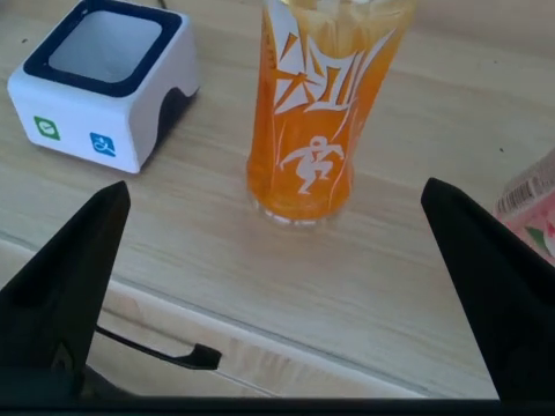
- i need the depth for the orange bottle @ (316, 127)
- 18.3 cm
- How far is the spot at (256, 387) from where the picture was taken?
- 32.1 cm
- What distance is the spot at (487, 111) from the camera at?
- 32.6 cm
